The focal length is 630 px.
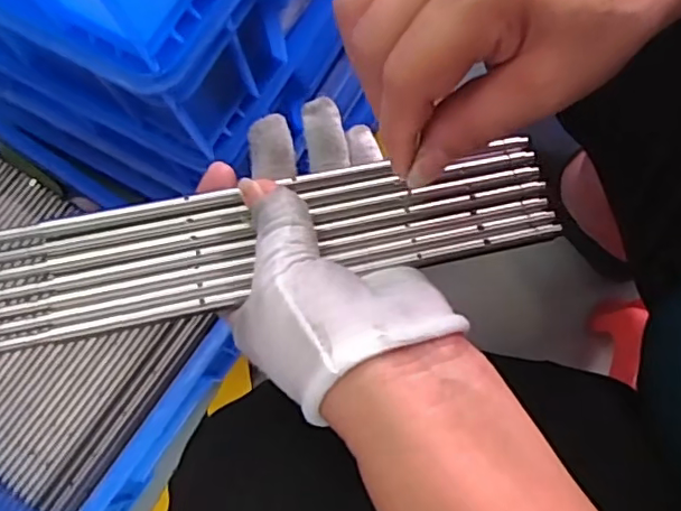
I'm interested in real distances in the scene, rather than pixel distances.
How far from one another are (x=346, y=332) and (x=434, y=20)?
110 millimetres

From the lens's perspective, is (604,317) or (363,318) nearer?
(363,318)

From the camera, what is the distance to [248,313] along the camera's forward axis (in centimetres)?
25.7

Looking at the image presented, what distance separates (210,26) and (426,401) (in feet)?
0.74

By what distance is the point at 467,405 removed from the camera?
0.745 feet

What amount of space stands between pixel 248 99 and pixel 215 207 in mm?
160

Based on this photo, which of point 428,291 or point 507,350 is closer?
point 428,291

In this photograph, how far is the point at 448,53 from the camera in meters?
0.21

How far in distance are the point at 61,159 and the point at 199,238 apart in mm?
434

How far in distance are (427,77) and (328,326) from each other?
3.65 inches

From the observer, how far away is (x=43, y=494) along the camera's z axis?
615 mm

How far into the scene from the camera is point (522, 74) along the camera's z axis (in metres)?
0.22

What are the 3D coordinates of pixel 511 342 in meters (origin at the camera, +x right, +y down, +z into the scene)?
(0.184, 0.094, 0.673)

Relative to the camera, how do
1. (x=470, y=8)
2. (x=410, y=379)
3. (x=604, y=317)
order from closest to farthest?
(x=470, y=8), (x=410, y=379), (x=604, y=317)

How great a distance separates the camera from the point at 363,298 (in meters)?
0.24

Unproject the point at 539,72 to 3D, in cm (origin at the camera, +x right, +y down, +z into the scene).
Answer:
(6.9, -6.4, 21.6)

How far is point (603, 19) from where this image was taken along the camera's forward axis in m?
0.21

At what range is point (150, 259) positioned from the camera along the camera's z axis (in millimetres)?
279

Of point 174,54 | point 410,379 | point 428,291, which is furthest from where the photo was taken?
point 174,54

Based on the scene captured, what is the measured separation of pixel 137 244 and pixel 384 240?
109 mm

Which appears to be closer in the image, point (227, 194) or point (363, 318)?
point (363, 318)

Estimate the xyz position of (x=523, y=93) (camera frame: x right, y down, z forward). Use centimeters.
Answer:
(6.5, -5.8, 22.1)

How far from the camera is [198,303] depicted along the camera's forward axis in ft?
0.88
